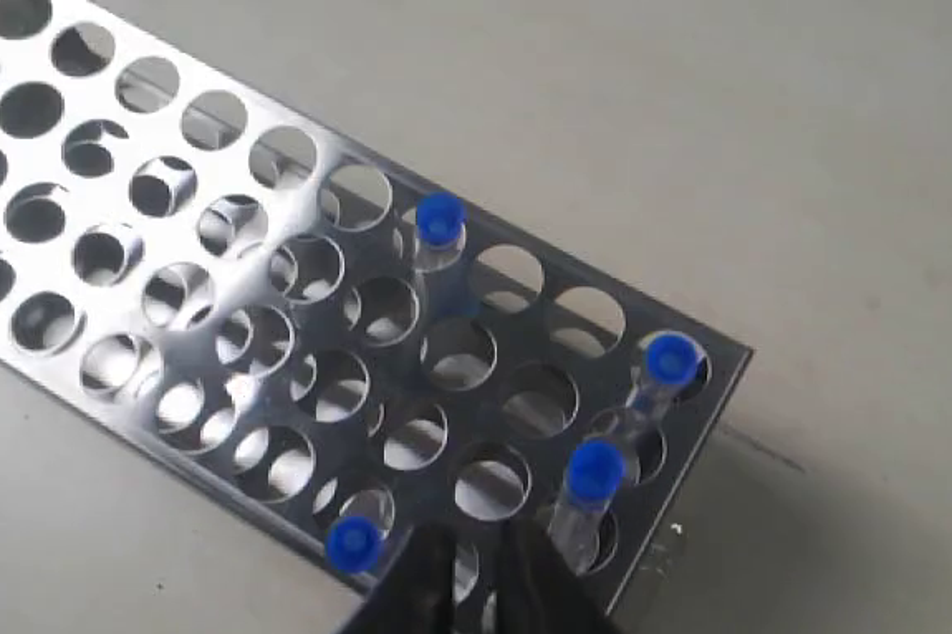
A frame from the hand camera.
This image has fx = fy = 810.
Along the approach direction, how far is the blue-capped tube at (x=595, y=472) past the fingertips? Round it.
Around 5 cm forward.
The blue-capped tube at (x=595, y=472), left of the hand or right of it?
Right!
